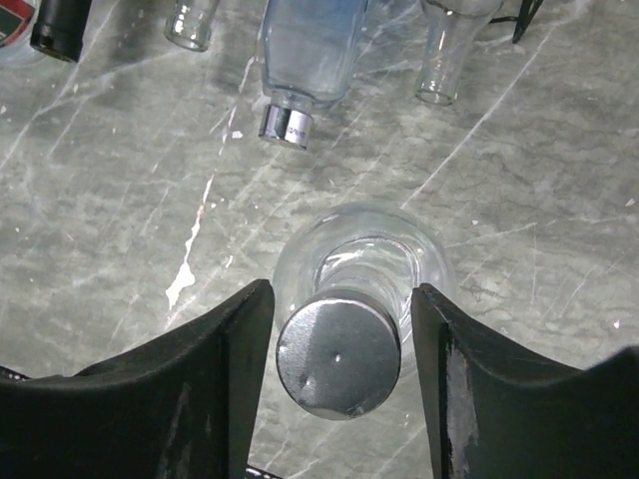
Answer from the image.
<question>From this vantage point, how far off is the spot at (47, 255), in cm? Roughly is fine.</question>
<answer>approximately 39 cm</answer>
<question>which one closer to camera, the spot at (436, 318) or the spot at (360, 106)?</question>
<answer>the spot at (436, 318)</answer>
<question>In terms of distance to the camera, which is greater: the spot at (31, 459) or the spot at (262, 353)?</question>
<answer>the spot at (262, 353)</answer>
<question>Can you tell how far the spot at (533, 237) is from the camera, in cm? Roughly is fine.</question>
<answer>approximately 32 cm</answer>
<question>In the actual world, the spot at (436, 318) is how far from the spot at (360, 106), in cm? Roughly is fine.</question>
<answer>approximately 27 cm</answer>
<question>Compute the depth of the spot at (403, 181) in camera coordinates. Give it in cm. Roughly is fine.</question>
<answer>approximately 34 cm</answer>
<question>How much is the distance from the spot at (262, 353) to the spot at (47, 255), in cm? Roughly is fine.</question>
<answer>approximately 33 cm</answer>
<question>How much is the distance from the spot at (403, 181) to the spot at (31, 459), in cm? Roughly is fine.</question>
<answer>approximately 31 cm</answer>
